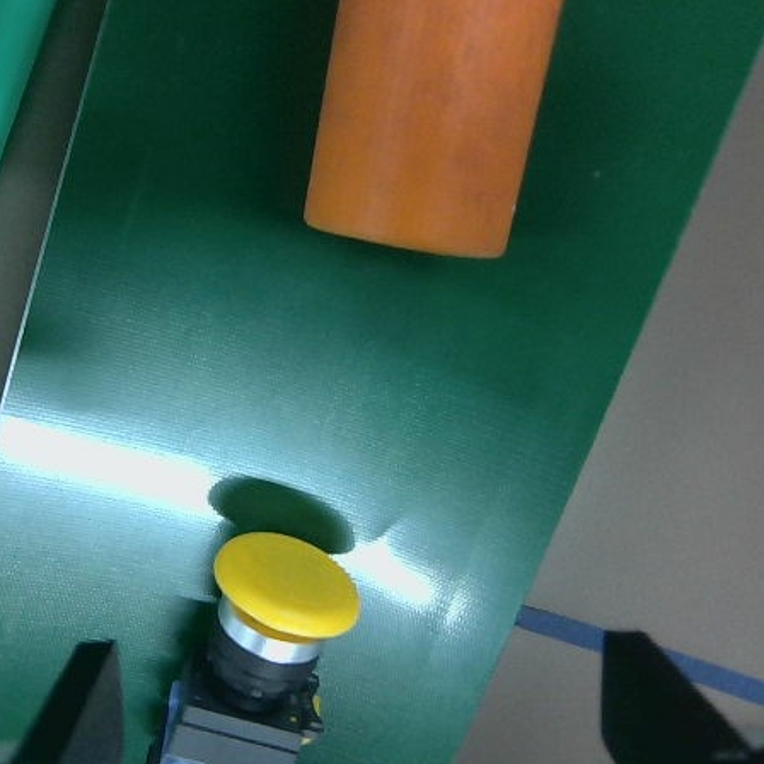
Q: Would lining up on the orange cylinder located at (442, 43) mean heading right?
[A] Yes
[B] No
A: [A] Yes
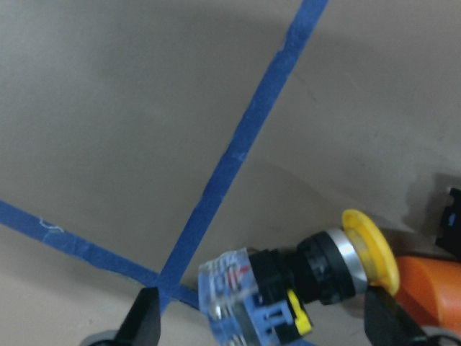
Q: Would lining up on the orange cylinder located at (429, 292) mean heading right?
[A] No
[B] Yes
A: [B] Yes
